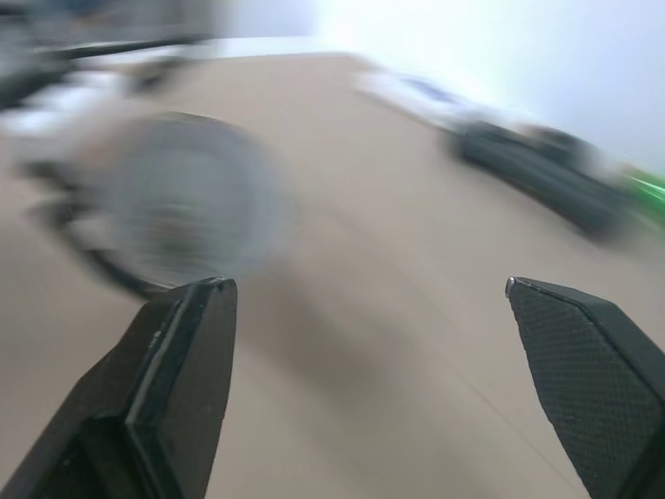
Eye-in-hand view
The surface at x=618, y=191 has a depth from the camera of 45.2cm.
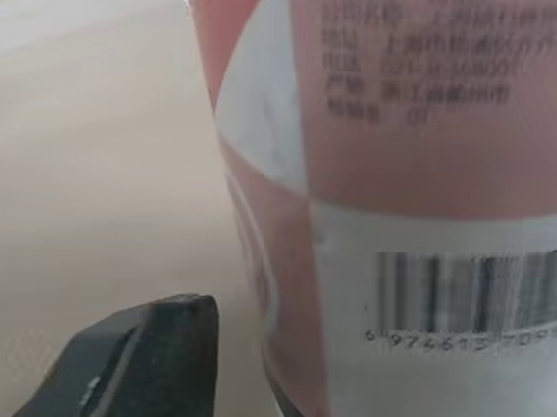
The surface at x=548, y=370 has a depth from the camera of 7.1cm.
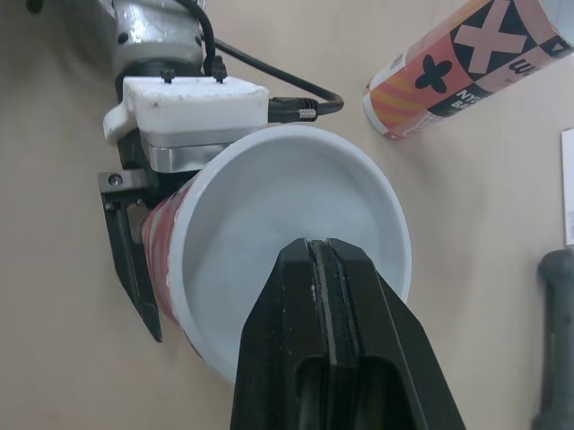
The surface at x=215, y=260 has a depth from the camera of 10.1cm.
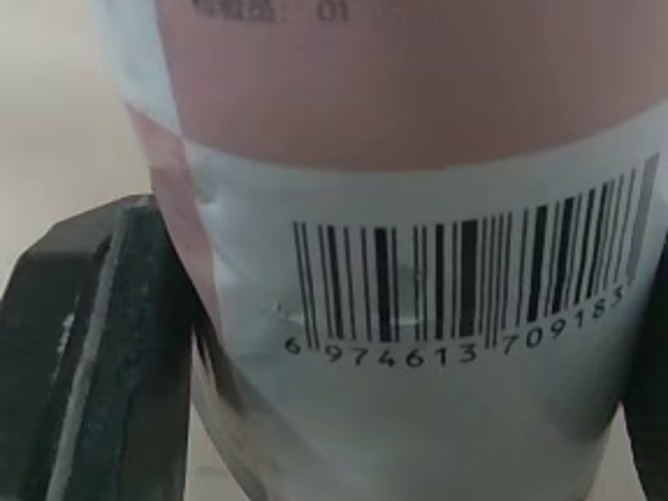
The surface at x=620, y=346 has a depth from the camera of 7.6cm.
